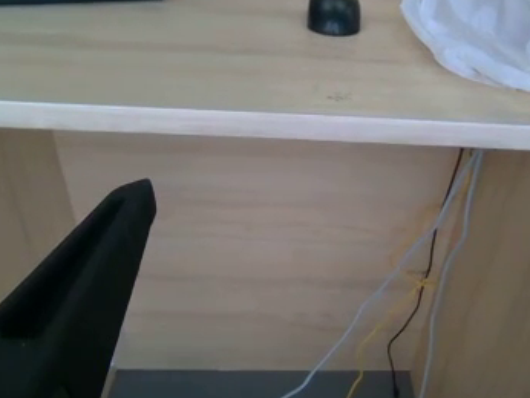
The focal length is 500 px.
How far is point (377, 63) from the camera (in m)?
0.407
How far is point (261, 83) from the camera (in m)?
0.367
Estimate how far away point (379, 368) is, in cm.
121.4
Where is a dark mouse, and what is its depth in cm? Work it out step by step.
Location: (333, 8)
Endpoints: (308, 12), (359, 12)
Span in pixels = 359 - 308 = 51 px
True span ≈ 4.6 cm
Depth = focal length × true span / span in pixels = 500 × 4.6 / 51 = 45.1 cm
